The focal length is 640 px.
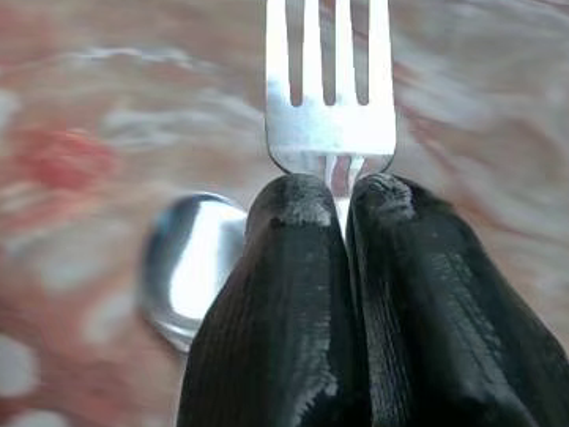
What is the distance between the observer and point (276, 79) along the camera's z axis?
0.404ft

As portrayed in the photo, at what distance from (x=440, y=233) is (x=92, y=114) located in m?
0.245

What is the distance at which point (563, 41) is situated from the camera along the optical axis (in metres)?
0.456

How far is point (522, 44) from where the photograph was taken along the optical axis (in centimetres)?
43.9

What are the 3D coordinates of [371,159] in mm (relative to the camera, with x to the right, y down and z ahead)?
(15, -9, 113)

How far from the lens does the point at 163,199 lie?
25.1 cm

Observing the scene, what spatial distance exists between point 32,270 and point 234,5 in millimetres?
257

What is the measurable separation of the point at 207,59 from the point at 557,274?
0.206 metres

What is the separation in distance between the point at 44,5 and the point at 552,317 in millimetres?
316

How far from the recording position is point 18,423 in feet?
0.555

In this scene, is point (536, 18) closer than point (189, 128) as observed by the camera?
No

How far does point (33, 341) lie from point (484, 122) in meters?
0.253

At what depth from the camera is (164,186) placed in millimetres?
257

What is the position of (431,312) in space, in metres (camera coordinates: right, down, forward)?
(0.015, 0.010, 0.066)

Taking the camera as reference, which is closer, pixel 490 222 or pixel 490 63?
pixel 490 222

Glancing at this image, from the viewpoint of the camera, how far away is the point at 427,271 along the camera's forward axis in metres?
0.069

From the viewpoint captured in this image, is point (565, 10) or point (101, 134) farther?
point (565, 10)

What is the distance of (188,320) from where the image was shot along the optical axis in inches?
7.53

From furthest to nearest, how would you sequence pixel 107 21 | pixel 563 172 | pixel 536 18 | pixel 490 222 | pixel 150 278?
pixel 536 18 → pixel 107 21 → pixel 563 172 → pixel 490 222 → pixel 150 278

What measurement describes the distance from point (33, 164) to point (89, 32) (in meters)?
0.127

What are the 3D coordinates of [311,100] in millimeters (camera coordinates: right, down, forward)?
(5, -21, 119)

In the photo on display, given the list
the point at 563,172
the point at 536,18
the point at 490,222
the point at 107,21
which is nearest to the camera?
the point at 490,222

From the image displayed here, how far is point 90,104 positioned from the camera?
0.968ft
